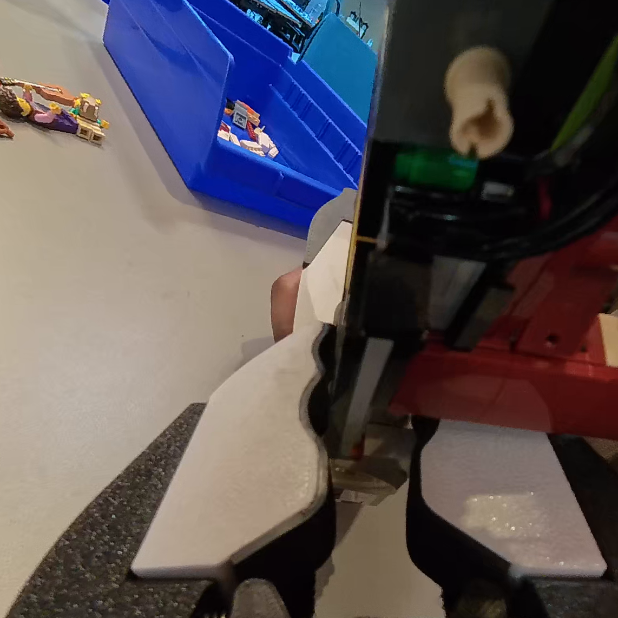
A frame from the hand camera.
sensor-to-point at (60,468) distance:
16 centimetres
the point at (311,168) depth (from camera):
56 centimetres
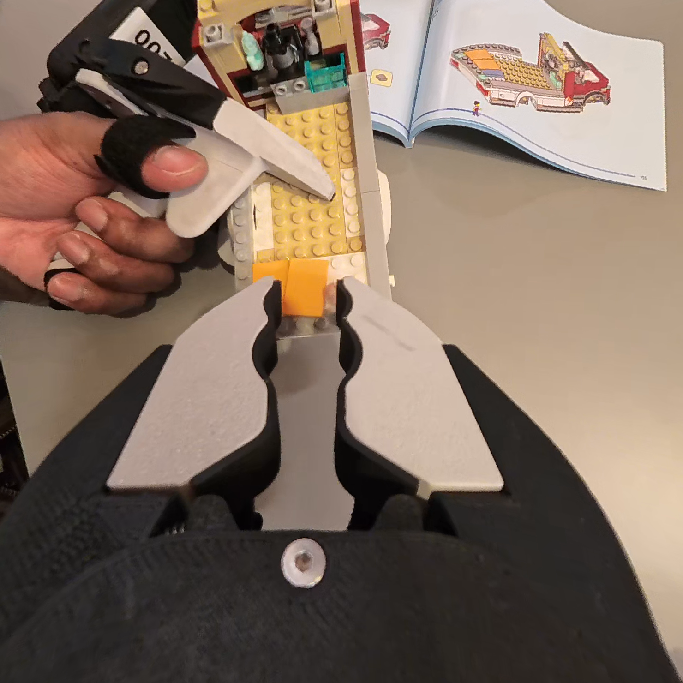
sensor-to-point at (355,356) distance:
9 centimetres
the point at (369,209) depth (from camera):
15 centimetres
